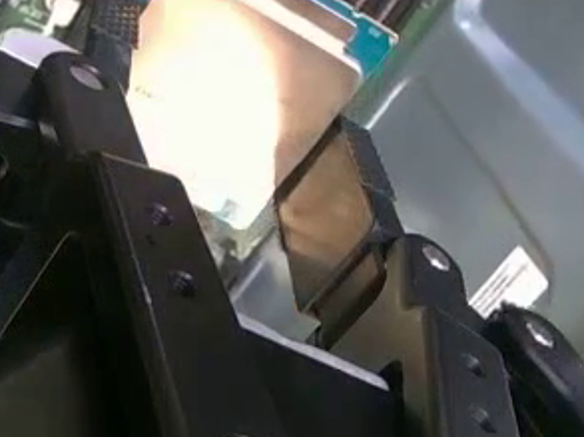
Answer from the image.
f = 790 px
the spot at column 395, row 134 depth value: 28.2 centimetres
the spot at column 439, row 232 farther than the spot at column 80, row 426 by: 17.7 centimetres
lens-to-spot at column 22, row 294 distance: 9.2 centimetres
